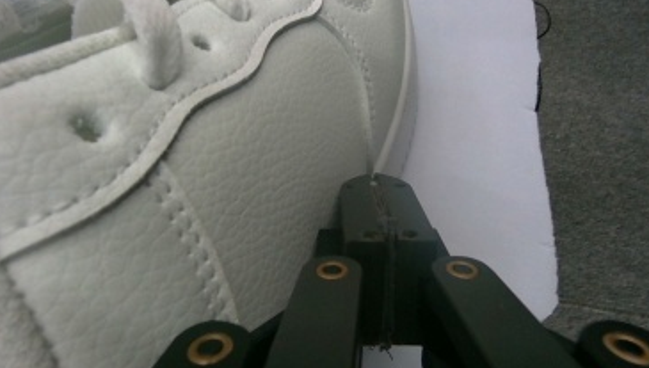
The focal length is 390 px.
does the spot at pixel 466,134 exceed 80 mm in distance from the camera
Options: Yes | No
Yes
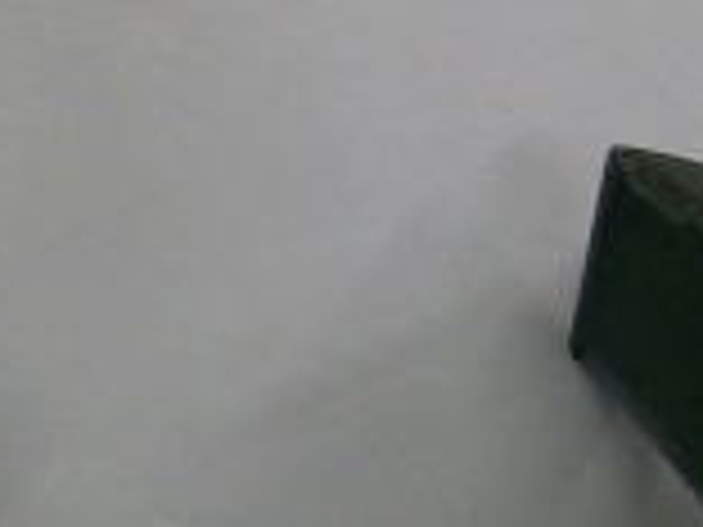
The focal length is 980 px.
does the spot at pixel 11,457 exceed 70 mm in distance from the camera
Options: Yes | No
Yes
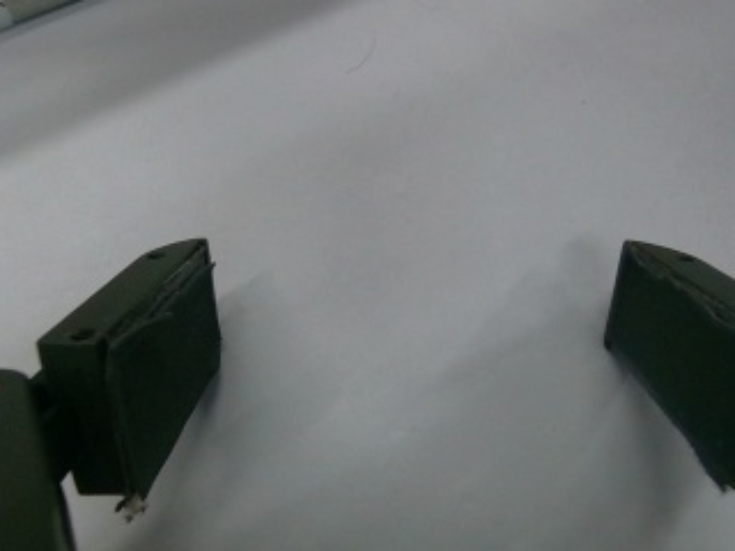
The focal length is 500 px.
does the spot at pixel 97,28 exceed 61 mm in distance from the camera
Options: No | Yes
Yes
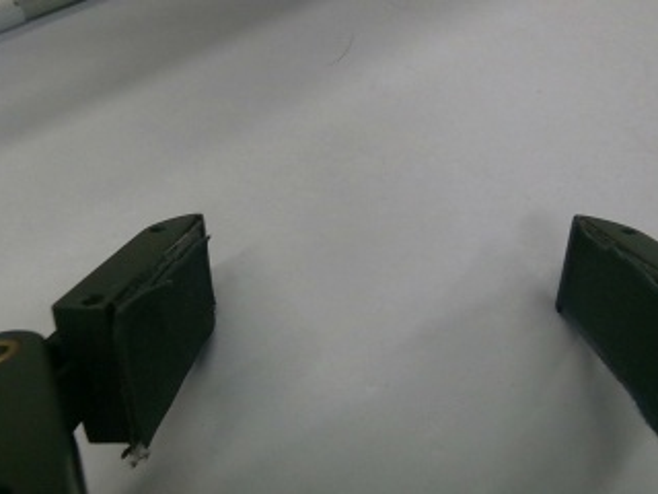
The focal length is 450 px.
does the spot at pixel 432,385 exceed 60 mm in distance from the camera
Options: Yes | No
Yes
